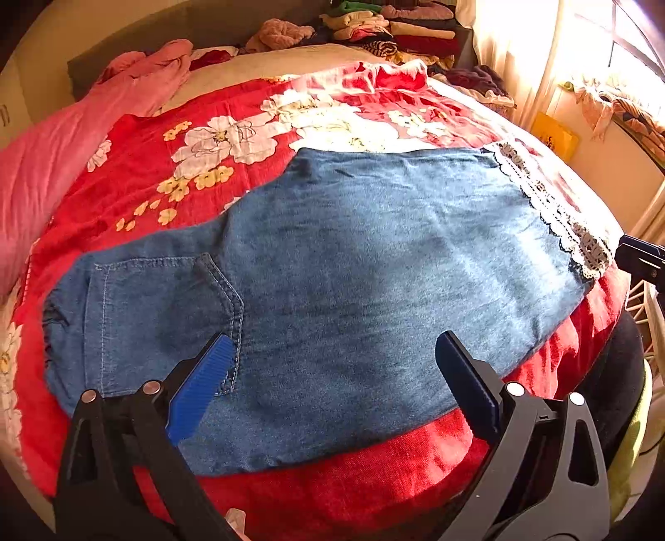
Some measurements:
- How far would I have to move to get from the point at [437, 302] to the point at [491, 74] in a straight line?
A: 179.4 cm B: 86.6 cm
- A
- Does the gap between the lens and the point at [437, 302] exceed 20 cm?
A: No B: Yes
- A
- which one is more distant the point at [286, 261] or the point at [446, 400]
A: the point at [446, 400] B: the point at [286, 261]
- B
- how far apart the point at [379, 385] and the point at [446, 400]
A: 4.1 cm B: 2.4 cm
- A
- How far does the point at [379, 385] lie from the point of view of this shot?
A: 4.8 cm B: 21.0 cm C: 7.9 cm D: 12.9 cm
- D
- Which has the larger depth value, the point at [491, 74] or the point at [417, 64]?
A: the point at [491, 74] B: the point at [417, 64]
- A
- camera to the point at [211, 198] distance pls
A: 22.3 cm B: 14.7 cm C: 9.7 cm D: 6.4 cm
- A
